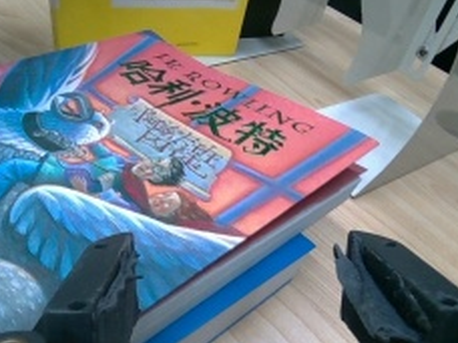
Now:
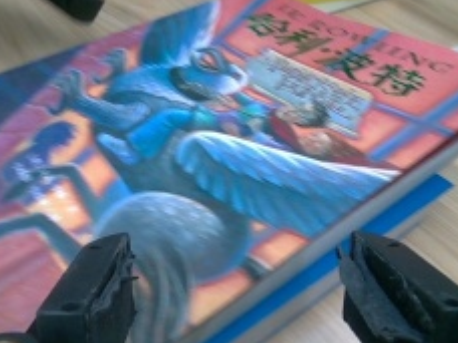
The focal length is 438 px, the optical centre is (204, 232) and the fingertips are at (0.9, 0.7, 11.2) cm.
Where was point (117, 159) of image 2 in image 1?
out of view
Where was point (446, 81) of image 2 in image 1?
[305, 142]
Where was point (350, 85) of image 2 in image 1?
[212, 141]
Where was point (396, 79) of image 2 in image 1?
[258, 137]
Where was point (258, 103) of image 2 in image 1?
[114, 155]
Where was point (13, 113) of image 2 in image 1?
out of view
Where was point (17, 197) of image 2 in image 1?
out of view
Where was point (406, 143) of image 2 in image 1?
[255, 207]
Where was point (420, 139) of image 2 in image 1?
[270, 203]
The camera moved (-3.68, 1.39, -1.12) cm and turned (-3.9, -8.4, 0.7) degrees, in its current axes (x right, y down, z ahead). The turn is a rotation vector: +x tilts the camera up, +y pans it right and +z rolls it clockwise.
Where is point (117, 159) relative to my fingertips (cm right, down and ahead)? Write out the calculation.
Same point in image 1: out of view, so can't triangulate
Depth ~ 17.9 cm
Right of the camera = (x - centre x) * depth / focal length = (117 - 204) * 17.9 / 438 = -3.6 cm
Down from the camera = (y - centre y) * depth / focal length = (159 - 232) * 17.9 / 438 = -3.0 cm
From the fingertips = (right, down, depth) - fingertips = (-3.6, -3.0, 17.9) - (0.9, 0.7, 11.2) = (-4.5, -3.7, 6.7) cm
Is that point where the fingertips would close? no
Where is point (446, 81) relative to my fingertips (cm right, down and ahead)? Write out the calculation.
Same point in image 1: (305, 142)
Lens distortion: small
Corrected for the turn = (305, 142) rotated by (3.9, 8.4, -0.7) degrees = (377, 104)
Disparity in x = 377 - 446 = -69 px
Pixels from centre = 377 - 204 = 173 px
Depth = (focal length * move right - pixels from centre * move ahead) / disparity = (438 * (-3.68) - 173 * (-1.12)) / (-69) = (-1611.84 - (-193.76)) / (-69) = -1418.08 / (-69) = 20.6 cm
Right of the camera ~ 11.5 cm
Down from the camera ~ -7.2 cm
From the fingertips = (right, down, depth) - fingertips = (11.5, -7.2, 20.6) - (0.9, 0.7, 11.2) = (10.6, -7.9, 9.4) cm
Is that point where the fingertips would close? no
